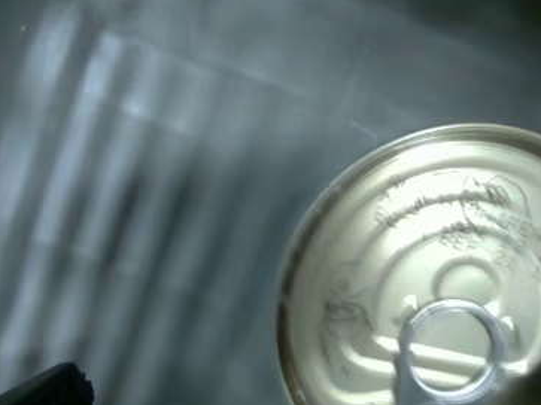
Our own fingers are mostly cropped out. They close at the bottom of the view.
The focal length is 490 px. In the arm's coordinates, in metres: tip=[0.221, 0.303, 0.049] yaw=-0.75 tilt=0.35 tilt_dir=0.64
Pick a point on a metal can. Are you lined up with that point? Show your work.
Metal can: at (470, 268)
Spot straight below the gripper: (318, 336)
Offset right in the picture ~ 0.037 m
Offset up in the picture ~ 0.018 m
Picture right, in the arm's axes = (cos(yaw), sin(yaw)) = (cos(-0.75), sin(-0.75)) = (0.732, -0.682)
Picture up, in the arm's axes = (-sin(yaw), cos(yaw)) = (0.682, 0.732)
Move = offset right * picture right + offset up * picture up = 0.037 * (0.732, -0.682) + 0.018 * (0.682, 0.732) = (0.039, -0.012) m
Target = tip + move = (0.221, 0.303) + (0.039, -0.012) = (0.260, 0.291) m
Length of the move = sqrt(0.039**2 + (-0.012)**2) = 0.041 m
Lined up (within 0.02 m)? 0.041 >= 0.02, so no
